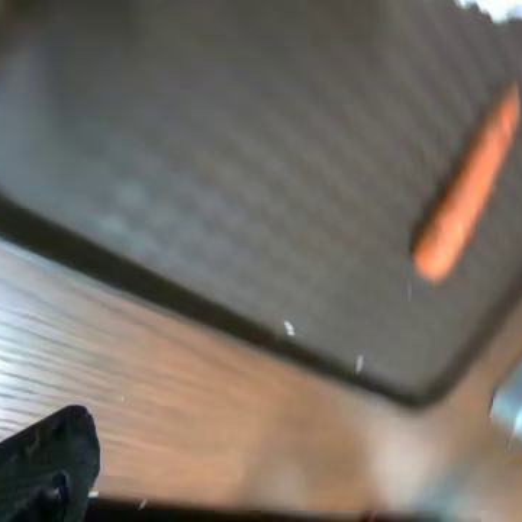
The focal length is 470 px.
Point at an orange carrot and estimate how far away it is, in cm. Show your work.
Location: (467, 186)
Edges: (421, 277), (518, 93)
Span in pixels = √((518 - 421)² + (277 - 93)²) = 208 px
Physical span ≈ 14.7 cm
Distance from the camera = focal length × physical span / span in pixels = 470 × 14.7 / 208 = 33.2 cm
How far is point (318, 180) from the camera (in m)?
0.27
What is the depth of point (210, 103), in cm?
22.5
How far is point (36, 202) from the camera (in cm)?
20.4
